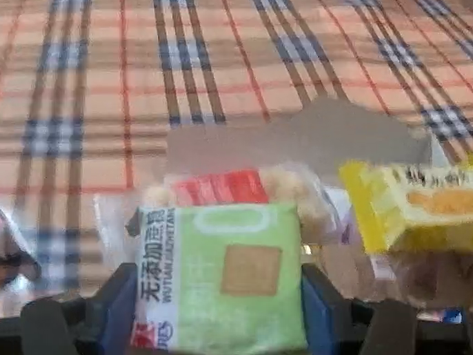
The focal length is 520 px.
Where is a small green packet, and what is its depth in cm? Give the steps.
Location: (217, 270)
Opposite edges: (137, 282), (299, 279)
Apparent span = sqrt((299 - 137)**2 + (282 - 279)**2) = 162 px
Physical span ~ 3.9 cm
Distance from the camera = focal length * physical span / apparent span = 520 * 3.9 / 162 = 12.5 cm
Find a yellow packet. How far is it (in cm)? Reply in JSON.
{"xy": [405, 208], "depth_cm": 22.3}
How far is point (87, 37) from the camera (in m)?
0.407
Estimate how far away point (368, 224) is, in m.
0.227
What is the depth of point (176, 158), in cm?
29.9
